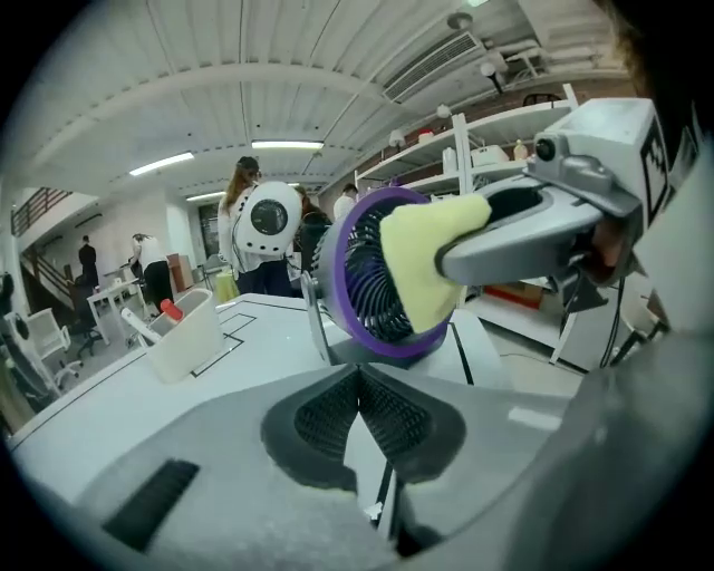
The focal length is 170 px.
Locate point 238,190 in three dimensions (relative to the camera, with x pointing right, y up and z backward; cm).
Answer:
(-78.9, 60.8, -90.7)

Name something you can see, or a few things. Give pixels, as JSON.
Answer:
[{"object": "white tub", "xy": [184, 334]}]

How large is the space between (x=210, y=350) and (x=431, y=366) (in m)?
0.317

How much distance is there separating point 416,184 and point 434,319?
6.753 ft

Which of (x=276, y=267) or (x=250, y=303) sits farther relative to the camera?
(x=276, y=267)

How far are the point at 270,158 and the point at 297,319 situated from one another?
15.336 ft

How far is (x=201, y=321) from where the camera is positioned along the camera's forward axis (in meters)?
0.187

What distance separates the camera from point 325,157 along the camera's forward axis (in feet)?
12.253

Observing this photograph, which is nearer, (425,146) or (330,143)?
(425,146)

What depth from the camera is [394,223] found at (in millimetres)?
102

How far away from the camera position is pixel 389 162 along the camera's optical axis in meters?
1.996

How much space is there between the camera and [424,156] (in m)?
1.767

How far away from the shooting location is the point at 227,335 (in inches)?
10.26

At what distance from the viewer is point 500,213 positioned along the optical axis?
0.106m

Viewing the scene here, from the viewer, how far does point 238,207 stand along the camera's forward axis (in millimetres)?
861

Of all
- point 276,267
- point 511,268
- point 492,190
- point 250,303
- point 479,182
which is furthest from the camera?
point 479,182

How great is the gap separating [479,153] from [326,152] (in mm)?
3615

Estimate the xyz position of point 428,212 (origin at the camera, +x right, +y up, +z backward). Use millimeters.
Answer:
(44, 41, -93)
